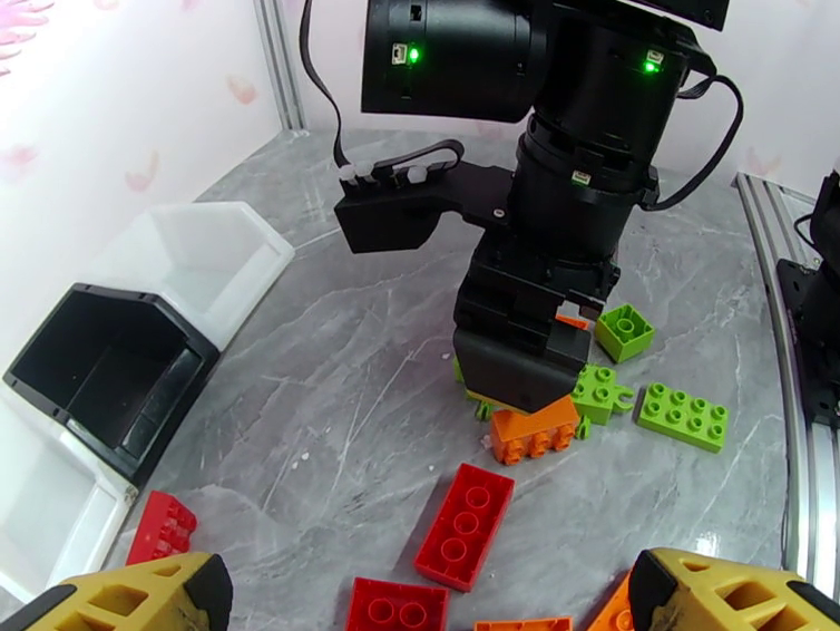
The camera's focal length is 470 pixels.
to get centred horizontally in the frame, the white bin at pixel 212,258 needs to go right.
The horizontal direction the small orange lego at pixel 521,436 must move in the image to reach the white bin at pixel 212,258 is left.
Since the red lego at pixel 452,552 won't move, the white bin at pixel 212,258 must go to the right in the image to meet it.
